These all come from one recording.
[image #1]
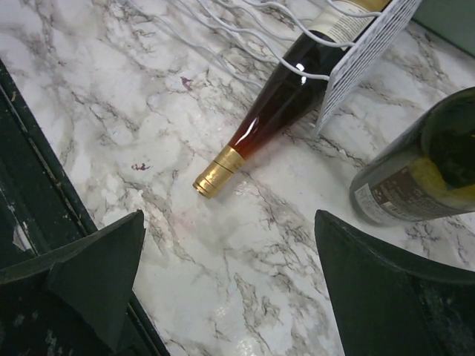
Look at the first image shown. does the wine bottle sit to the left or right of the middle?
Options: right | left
right
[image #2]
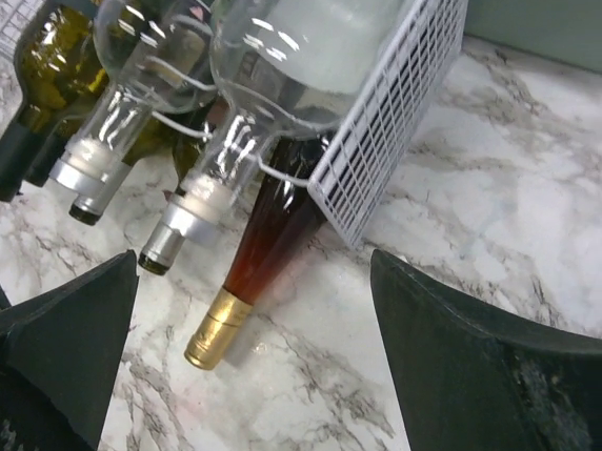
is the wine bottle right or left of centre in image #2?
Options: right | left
left
